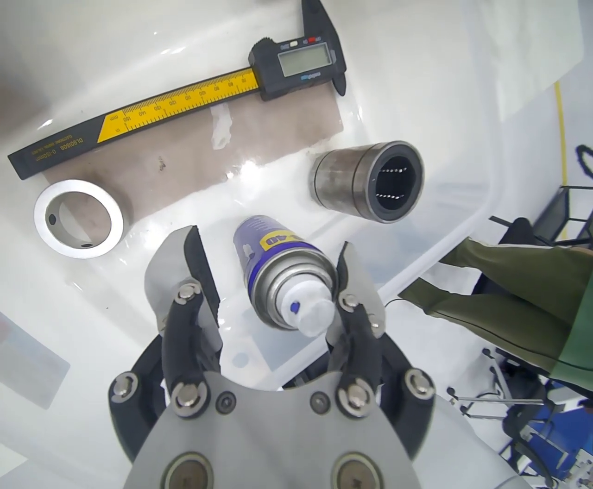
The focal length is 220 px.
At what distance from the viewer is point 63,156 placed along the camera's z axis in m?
0.12

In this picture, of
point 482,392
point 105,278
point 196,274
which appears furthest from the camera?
point 482,392

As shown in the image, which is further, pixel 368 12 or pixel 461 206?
pixel 368 12

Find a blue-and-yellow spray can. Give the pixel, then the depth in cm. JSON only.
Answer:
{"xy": [273, 272], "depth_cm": 10.1}

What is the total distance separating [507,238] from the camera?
0.93m

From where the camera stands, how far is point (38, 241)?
13.9 centimetres

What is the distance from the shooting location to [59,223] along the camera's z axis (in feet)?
0.45

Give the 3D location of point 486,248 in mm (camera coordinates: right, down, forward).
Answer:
(799, 6, 822)

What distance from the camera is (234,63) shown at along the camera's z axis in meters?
0.15

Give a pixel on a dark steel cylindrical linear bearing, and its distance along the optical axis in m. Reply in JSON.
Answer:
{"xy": [352, 181], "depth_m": 0.140}

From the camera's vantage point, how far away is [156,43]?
13.3 cm

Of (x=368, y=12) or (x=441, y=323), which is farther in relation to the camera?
(x=441, y=323)

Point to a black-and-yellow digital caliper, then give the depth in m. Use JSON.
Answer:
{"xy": [184, 100], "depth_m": 0.140}

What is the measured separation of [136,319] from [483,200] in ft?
0.89

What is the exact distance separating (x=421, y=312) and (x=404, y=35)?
1.59 metres

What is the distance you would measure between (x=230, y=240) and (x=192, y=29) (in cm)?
14.8

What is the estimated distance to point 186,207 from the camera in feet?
0.54

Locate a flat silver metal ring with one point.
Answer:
[40, 217]

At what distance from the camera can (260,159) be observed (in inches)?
6.86

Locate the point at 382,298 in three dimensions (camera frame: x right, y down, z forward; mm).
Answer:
(60, 30, 130)

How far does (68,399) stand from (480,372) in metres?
3.00
